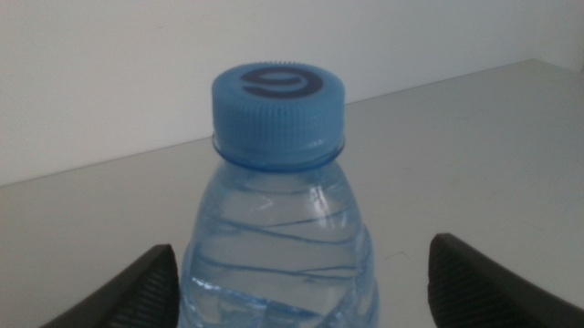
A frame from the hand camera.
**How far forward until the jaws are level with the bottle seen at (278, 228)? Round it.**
7 in.

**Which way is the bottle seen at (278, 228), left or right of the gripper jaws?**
Left.

